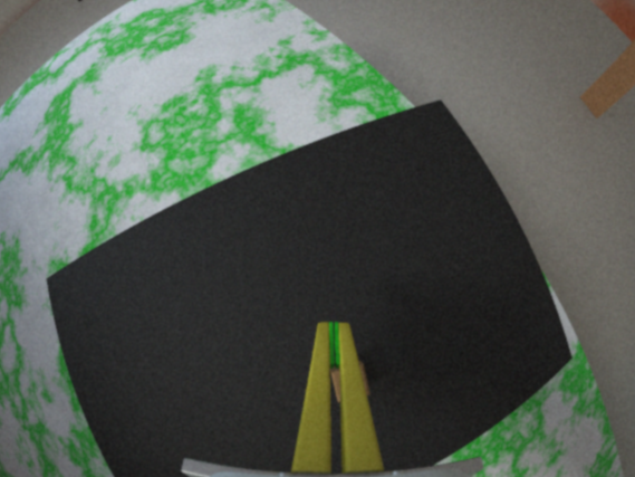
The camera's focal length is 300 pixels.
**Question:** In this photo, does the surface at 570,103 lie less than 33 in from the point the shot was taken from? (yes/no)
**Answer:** No

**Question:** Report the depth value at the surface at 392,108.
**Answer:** Roughly 252 mm.

